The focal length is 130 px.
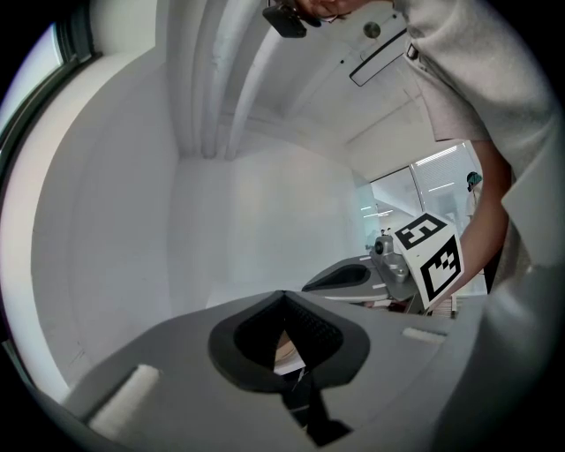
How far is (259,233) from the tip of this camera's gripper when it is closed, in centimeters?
112.9

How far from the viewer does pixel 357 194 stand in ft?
6.759

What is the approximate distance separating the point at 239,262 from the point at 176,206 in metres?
0.742

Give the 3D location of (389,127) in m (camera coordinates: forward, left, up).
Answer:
(1.853, -2.147, 1.938)

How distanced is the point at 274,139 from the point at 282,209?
999mm

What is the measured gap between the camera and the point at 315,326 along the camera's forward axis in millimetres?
69

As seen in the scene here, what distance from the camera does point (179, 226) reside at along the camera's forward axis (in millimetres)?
947

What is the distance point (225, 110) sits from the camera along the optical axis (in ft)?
4.958

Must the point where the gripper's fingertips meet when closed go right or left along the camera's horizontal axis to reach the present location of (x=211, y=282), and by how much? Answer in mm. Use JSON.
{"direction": "left", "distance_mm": 581}

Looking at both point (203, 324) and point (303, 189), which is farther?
point (303, 189)

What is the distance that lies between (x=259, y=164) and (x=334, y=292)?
4.875ft

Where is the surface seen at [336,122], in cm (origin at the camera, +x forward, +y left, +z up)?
(212.8, -108.0, 202.0)

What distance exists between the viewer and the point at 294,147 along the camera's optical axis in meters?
1.697

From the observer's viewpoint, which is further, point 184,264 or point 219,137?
point 219,137

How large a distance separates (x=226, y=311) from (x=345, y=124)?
322.4 centimetres

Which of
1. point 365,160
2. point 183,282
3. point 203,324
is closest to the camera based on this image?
point 203,324

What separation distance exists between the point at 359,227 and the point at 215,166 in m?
2.070

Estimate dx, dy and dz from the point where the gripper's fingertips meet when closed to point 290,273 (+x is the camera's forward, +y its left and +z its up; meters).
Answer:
(1.136, -0.071, -0.420)

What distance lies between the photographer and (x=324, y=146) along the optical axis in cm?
205.4

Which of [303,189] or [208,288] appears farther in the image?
[303,189]

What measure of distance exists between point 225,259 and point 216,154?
1050 millimetres

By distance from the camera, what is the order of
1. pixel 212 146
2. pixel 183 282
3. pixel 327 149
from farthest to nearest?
pixel 327 149 → pixel 212 146 → pixel 183 282

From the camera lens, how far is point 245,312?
0.072 meters

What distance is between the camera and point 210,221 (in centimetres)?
106.5

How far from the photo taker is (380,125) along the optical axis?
1980mm

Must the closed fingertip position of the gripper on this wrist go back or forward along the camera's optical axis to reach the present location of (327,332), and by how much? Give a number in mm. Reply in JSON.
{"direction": "back", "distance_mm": 50}

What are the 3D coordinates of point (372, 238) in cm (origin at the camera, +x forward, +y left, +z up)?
(198.4, -153.6, -24.0)
